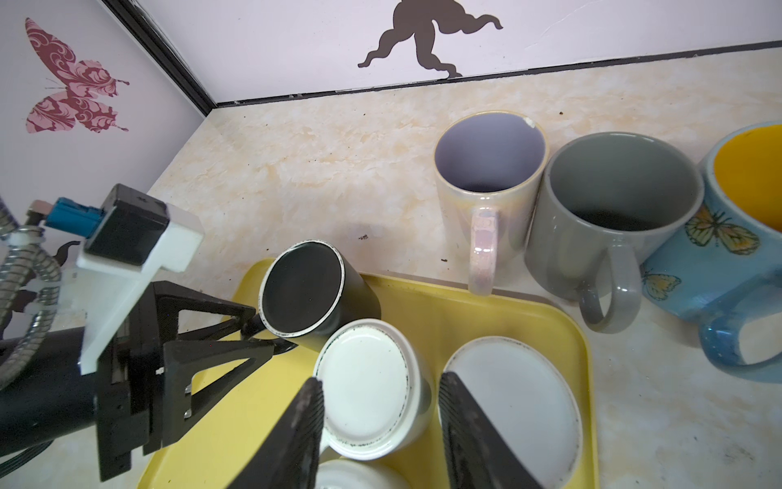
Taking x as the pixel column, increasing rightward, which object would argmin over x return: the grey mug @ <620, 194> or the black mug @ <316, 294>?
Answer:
the black mug
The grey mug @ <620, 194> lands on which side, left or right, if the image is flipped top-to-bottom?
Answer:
right
